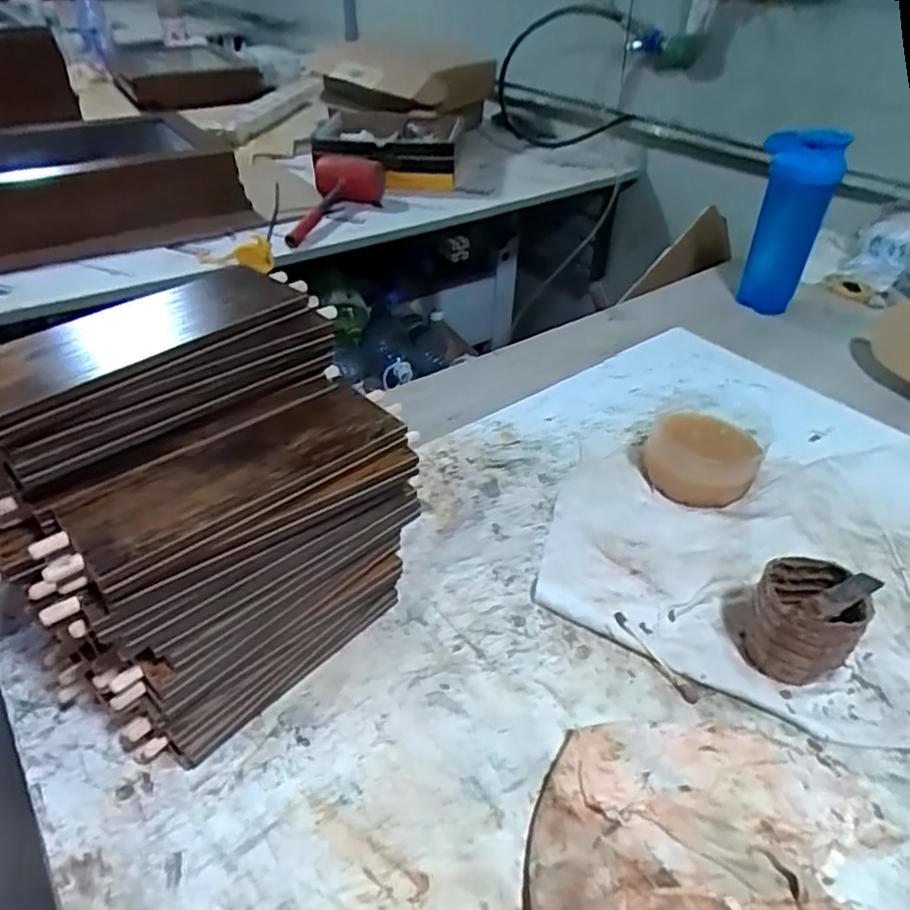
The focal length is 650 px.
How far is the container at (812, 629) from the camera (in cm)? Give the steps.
Opposite edges: (721, 611), (874, 611)
Physical size ≈ 11.1 cm
Size in pixels = 874 − 721 = 153 px
Distance from the camera = focal length × physical size ÷ size in pixels = 650 × 11.1 ÷ 153 = 47.2 cm
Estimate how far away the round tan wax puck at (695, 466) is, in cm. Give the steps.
Opposite edges: (641, 460), (762, 460)
Physical size ≈ 11.4 cm
Size in pixels = 762 − 641 = 121 px
Distance from the camera = focal length × physical size ÷ size in pixels = 650 × 11.4 ÷ 121 = 61.2 cm
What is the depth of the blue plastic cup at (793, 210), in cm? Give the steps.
Opposite edges: (811, 129), (772, 315)
Physical size ≈ 26.4 cm
Size in pixels = √((811 − 772)² + (315 − 129)²) = 190 px
Distance from the camera = focal length × physical size ÷ size in pixels = 650 × 26.4 ÷ 190 = 90.3 cm
